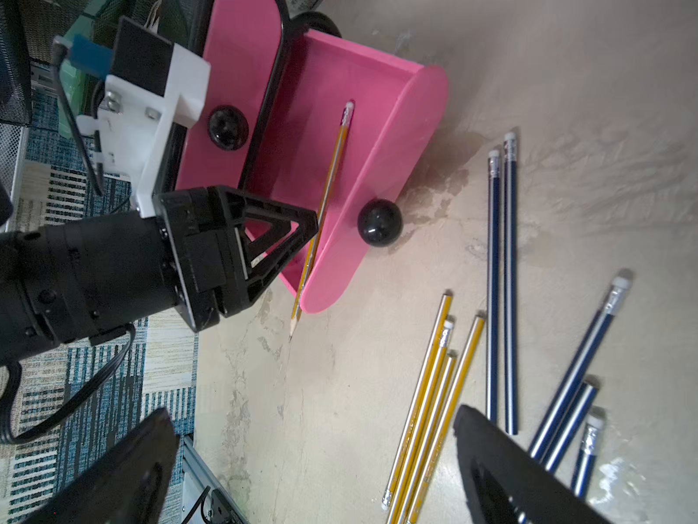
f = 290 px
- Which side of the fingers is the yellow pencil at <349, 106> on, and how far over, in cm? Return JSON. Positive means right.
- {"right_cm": 2.8}
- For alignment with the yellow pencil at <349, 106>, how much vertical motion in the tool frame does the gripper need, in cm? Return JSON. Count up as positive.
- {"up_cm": 8.5}
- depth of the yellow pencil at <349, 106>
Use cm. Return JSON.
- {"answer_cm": 25.0}
